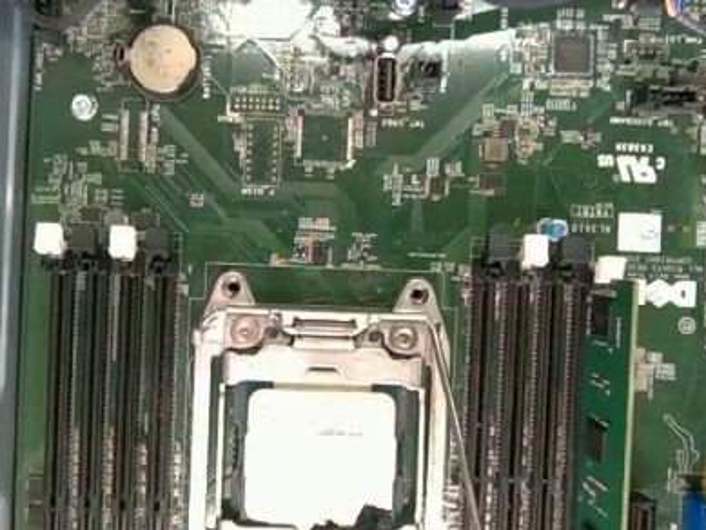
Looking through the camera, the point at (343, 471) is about 209 mm away.
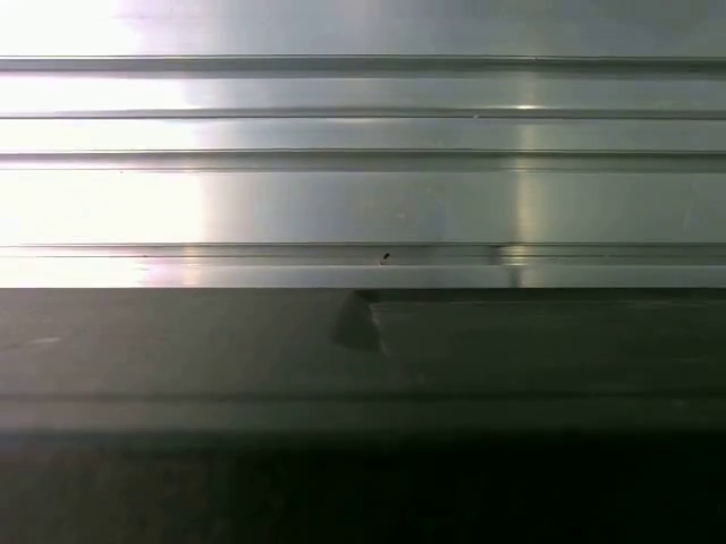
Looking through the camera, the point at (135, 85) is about 188 mm away.
